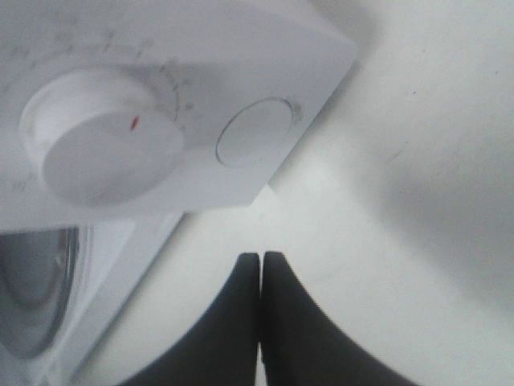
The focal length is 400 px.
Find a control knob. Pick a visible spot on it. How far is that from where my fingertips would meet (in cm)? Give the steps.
Where the fingertips would meet: at (257, 282), depth ≈ 12.0 cm
Control knob: at (105, 153), depth ≈ 9.9 cm
Forward = object depth − fingertip depth = 9.9 − 12.0 = -2.1 cm
Right of the fingertips ≈ -3.7 cm
Down from the fingertips ≈ -3.7 cm
Straight-line distance = √(forward² + right² + down²) = √((-2.1)² + (-3.7)² + (-3.7)²) = 5.6 cm
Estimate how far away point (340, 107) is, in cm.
18.2
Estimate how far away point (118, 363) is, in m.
0.318
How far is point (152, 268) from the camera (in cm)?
28.9
